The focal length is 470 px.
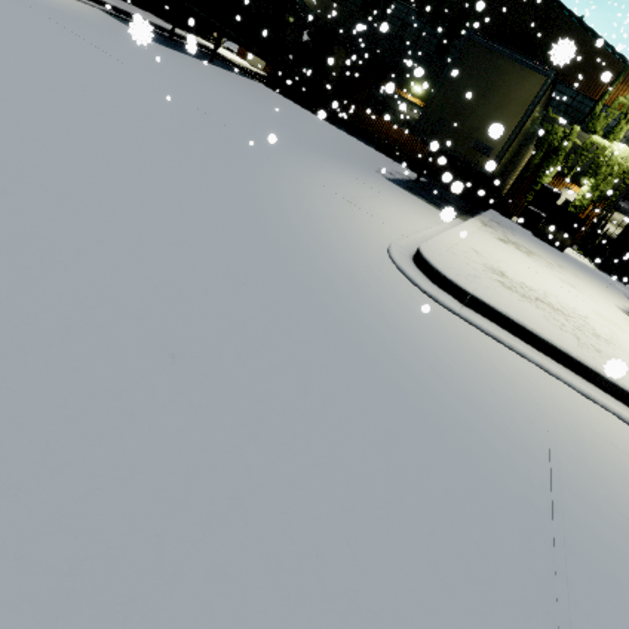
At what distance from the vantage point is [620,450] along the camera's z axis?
4.88 m

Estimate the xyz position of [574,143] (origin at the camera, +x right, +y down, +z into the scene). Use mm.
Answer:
(13516, -8763, 25792)

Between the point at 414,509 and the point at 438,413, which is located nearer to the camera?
the point at 414,509

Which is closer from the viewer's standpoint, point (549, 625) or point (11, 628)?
point (11, 628)

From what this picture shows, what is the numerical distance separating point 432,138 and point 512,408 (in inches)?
450

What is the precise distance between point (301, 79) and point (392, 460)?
26935mm

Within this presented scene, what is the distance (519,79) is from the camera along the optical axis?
13.1 metres

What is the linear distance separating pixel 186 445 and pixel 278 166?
7.48 meters

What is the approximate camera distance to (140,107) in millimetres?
7889

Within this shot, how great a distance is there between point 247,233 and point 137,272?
1900 mm

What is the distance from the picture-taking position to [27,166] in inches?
162

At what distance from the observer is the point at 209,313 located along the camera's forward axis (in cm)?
343

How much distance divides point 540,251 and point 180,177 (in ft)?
42.6

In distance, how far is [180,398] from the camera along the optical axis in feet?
8.31

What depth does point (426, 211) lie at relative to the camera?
13064 millimetres

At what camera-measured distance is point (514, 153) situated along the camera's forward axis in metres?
16.0

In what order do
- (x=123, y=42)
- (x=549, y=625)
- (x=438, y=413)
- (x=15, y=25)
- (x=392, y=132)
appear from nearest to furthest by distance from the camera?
(x=549, y=625) < (x=438, y=413) < (x=15, y=25) < (x=123, y=42) < (x=392, y=132)

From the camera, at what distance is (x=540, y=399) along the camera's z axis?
504 centimetres

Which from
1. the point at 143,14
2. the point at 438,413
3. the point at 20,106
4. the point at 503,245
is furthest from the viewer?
the point at 143,14

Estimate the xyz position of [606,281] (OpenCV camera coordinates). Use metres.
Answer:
(10.39, -1.11, 17.30)

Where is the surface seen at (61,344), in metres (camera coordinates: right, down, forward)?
(-1.33, 0.17, 2.47)

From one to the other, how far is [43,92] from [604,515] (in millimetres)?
7521

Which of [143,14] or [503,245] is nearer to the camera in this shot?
[503,245]
